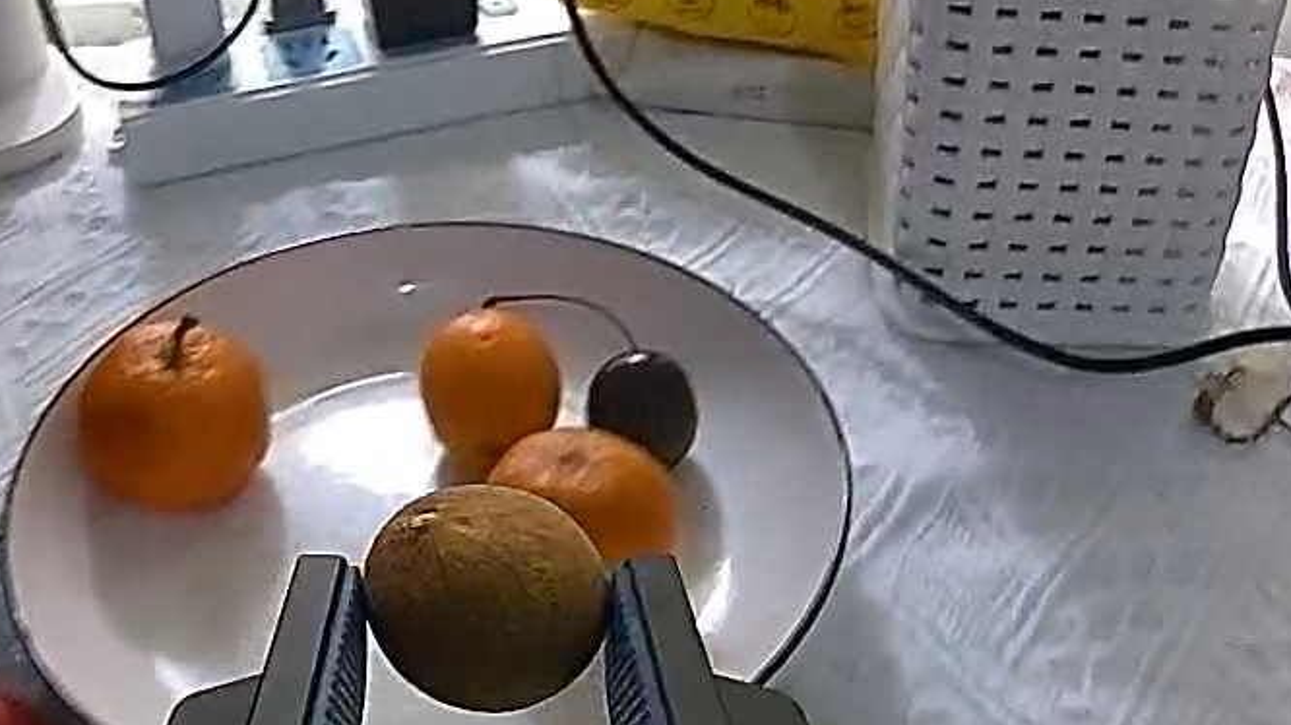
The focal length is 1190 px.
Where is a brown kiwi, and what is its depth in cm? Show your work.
Pixel: (479, 578)
Edge pixels: (367, 598), (603, 598)
Apparent size = 603 - 367 = 236 px
Real size ≈ 2.3 cm
Distance = focal length * real size / apparent size = 1190 * 2.3 / 236 = 11.6 cm
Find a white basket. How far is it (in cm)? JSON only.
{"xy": [1061, 88], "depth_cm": 25.5}
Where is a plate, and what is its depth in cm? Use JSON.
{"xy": [134, 613], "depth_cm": 24.0}
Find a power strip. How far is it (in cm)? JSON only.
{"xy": [318, 88], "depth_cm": 40.4}
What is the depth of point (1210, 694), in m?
0.205
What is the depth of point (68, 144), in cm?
43.2
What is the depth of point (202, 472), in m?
0.255
